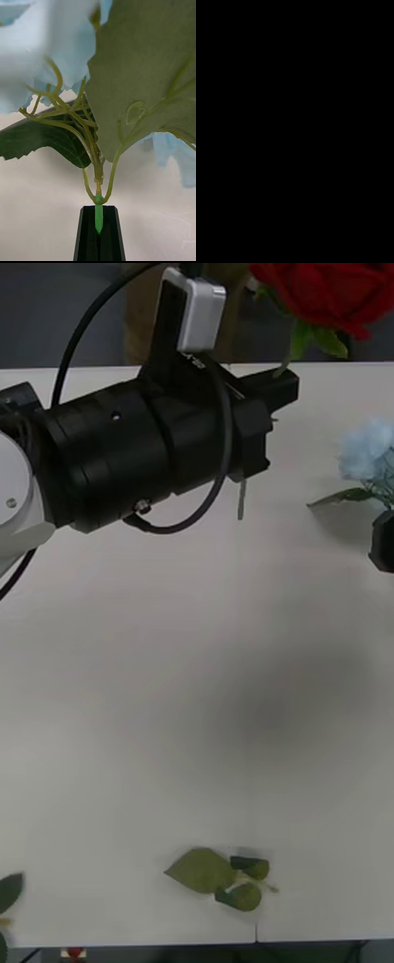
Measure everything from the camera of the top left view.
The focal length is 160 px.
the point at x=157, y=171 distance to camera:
14.0cm
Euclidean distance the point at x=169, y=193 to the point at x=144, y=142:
4.7cm
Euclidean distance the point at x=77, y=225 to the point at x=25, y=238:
5.6cm
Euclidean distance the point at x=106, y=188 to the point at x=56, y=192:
4.9cm
